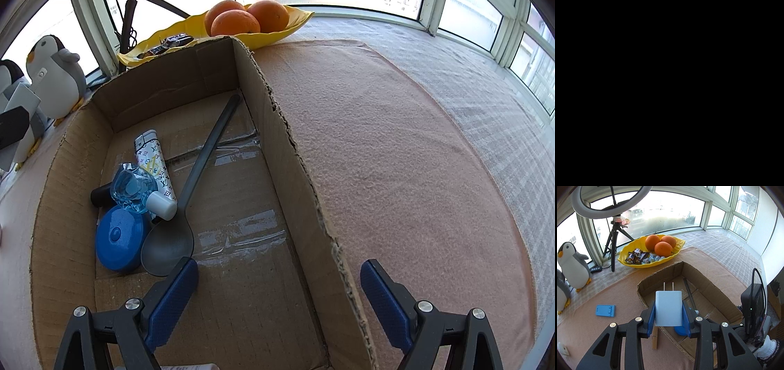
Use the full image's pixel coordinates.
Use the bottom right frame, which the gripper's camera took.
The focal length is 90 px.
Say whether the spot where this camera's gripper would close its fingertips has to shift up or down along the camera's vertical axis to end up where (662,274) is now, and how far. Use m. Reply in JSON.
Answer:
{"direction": "up", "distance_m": 0.049}

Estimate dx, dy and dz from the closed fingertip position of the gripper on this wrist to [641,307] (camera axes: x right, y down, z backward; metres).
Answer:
(-0.074, 0.042, -0.095)

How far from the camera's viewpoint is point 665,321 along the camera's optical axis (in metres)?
0.097

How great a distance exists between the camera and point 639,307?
0.734 ft

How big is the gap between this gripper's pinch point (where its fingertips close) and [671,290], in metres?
0.131

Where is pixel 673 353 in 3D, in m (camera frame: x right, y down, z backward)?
(0.011, 0.175, -0.154)

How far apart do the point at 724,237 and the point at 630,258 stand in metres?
0.934

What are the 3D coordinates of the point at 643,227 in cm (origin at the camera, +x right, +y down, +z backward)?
(-13.8, -29.0, -40.6)

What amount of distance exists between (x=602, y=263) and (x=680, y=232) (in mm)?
540

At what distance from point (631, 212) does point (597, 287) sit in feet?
1.221

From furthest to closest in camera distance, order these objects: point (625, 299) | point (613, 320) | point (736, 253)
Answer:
point (736, 253) > point (625, 299) > point (613, 320)

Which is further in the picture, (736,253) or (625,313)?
(736,253)

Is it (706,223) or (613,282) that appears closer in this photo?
(613,282)

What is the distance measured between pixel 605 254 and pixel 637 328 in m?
0.433

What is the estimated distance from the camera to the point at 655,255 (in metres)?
0.343

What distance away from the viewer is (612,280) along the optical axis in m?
0.275

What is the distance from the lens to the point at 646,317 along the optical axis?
8.0cm

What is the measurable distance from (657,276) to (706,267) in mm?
229

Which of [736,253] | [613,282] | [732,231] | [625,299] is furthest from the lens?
[732,231]

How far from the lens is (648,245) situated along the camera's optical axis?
1.160 ft

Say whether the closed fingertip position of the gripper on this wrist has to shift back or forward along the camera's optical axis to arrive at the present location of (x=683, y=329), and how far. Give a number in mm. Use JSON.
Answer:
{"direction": "forward", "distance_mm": 49}

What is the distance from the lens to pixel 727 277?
1.058ft

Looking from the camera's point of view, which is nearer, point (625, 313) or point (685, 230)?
point (625, 313)

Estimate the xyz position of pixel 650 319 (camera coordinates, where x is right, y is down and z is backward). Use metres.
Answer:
(-0.018, 0.039, -0.078)

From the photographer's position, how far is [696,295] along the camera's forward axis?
0.255m

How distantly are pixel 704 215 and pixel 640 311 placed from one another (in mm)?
882

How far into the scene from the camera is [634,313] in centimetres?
21.2
